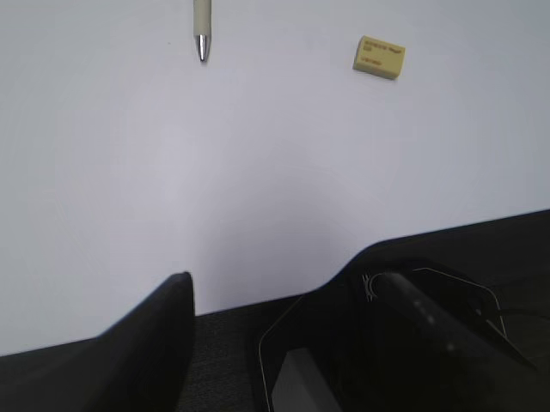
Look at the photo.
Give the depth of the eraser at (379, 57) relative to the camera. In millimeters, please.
Roughly 298mm.
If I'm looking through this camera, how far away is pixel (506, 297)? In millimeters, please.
1115mm or so.
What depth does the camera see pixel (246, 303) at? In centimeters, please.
I'd say 27.6cm.
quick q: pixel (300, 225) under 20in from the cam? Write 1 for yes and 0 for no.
1
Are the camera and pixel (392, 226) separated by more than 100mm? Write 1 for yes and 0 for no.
1
